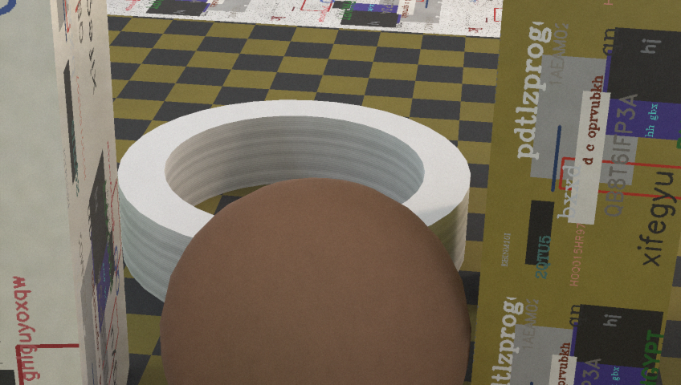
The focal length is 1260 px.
Q1. What is the Euclidean distance between the spot at <188, 105> and the spot at <2, 162>, in centimetres? Leave out the unit.
A1. 26.0

Q2. Find the depth of the spot at <358, 229>. I need it in centimetres. Leave out the unit.
A2. 24.9

Q3. Which of these is closer to the viewer: the spot at <188, 105> or the spot at <376, 228>?
A3. spot at <376, 228>

Q4. Figure out whether the spot at <285, 204> or the spot at <2, 162> is nearer the camera.
A4. spot at <2, 162>

Q5. How far is the spot at <95, 7> from where the picture was taken, in centimetres? Leave out the unit.
A5. 25.4

Q6. The spot at <378, 255> — depth, in centimetres? Leave out the unit.
A6. 24.6

